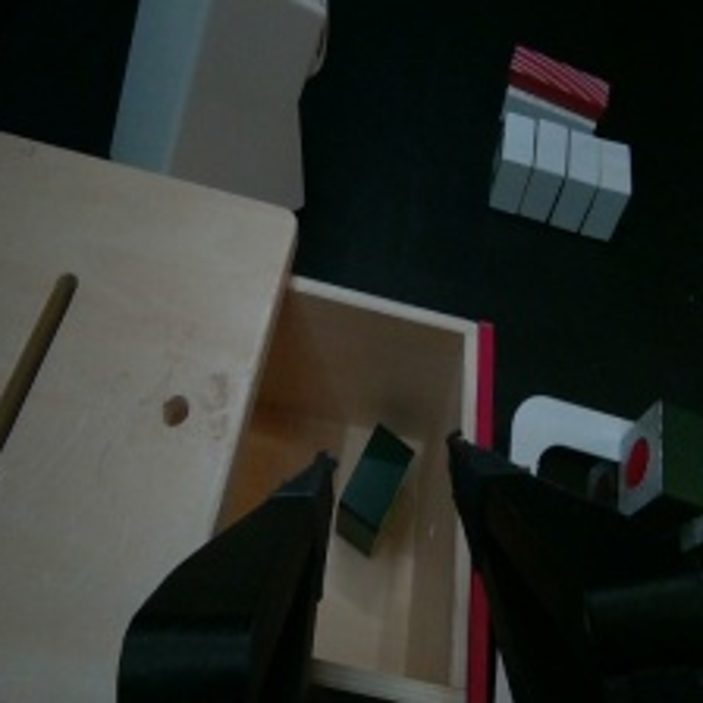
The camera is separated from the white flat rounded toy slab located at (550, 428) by 257 mm.
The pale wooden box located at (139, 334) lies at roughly 167 mm from the camera.
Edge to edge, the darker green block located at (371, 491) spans 22 mm.
